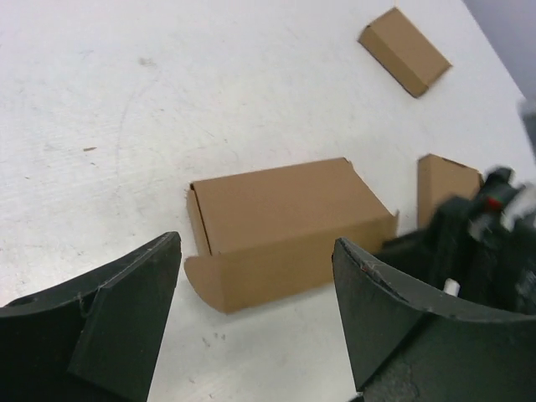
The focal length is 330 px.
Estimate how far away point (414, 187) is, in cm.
45.2
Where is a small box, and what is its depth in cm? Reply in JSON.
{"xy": [404, 49], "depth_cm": 49.1}
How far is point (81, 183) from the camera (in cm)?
32.9
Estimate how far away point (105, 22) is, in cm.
39.2
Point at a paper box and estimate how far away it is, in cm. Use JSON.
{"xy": [285, 222], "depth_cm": 29.1}
